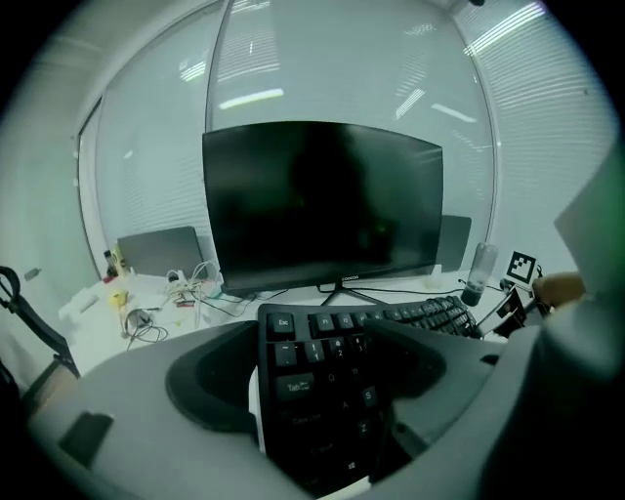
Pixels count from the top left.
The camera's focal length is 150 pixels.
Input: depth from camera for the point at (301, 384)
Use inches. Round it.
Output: About 3 inches
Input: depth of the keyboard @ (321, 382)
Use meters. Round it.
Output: About 0.08 meters
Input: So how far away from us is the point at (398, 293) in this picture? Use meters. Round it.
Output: About 0.43 meters
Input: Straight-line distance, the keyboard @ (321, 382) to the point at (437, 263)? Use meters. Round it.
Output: About 0.62 meters
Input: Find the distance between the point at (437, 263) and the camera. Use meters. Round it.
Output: About 0.47 meters
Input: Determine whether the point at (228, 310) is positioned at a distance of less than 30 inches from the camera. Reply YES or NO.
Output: YES
